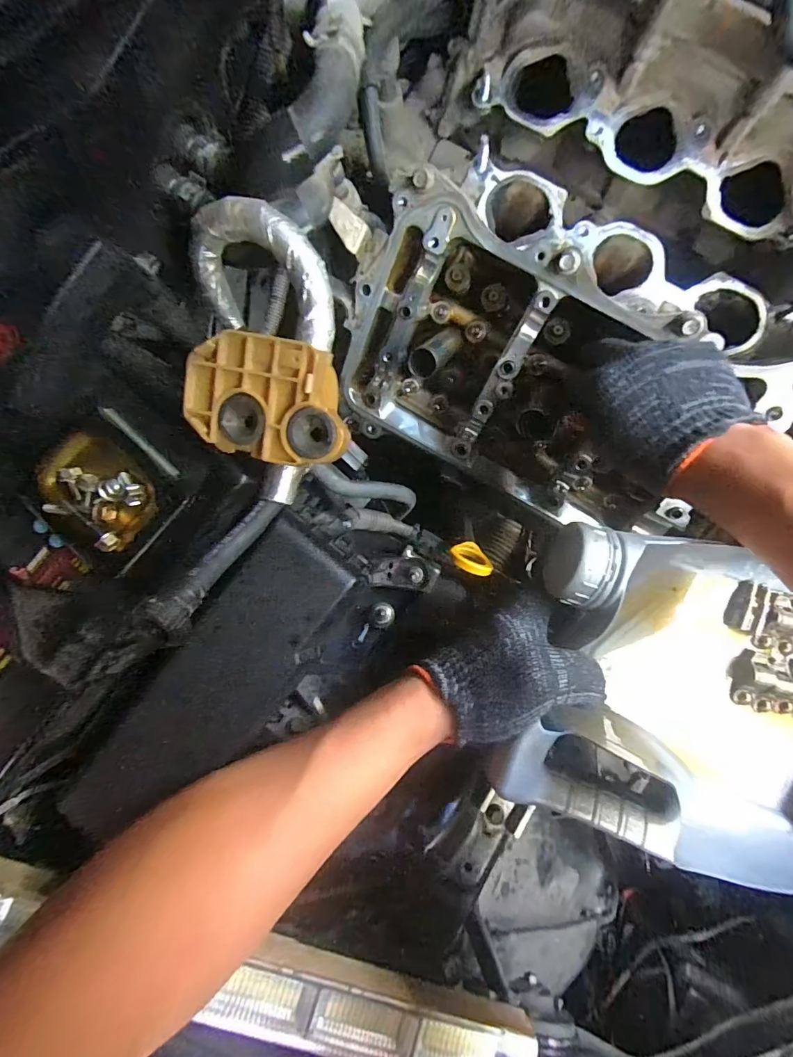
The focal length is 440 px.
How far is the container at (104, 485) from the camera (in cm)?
24.1
